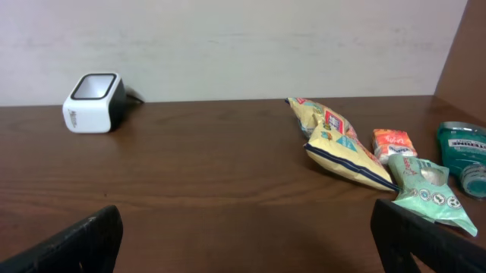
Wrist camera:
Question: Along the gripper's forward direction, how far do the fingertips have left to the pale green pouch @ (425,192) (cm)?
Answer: About 16.8 cm

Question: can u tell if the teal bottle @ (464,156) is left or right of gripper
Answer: Right

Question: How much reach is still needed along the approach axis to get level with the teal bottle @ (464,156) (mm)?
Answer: About 237 mm

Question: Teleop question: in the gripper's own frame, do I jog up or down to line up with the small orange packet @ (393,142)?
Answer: Down

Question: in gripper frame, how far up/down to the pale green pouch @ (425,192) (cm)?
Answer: Down: 11.3 cm

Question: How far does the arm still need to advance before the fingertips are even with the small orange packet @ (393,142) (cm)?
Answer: About 28.2 cm

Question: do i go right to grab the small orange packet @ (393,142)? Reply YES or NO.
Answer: YES

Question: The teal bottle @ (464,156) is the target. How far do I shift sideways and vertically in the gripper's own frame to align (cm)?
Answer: Right: 32.0 cm, down: 10.2 cm

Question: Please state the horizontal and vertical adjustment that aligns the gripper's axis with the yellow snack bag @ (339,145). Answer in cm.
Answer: Right: 12.8 cm, down: 7.5 cm

